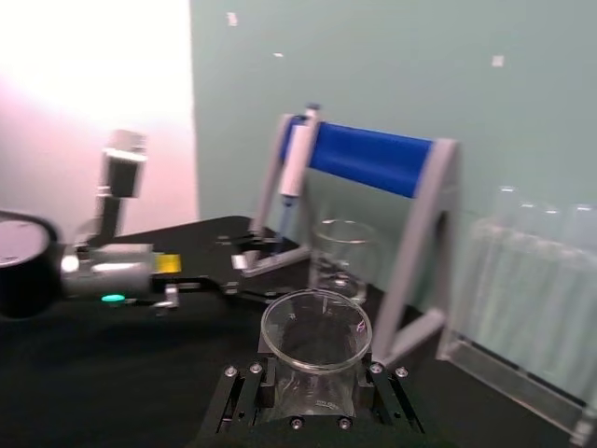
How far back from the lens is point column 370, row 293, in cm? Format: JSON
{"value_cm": 61.0}
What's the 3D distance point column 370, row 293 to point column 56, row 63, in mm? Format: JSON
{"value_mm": 840}
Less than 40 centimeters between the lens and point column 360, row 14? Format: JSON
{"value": false}
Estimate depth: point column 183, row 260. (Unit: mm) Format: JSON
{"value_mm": 395}
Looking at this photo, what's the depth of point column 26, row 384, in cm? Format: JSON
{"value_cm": 39.5}
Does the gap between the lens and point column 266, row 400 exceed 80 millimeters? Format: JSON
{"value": true}
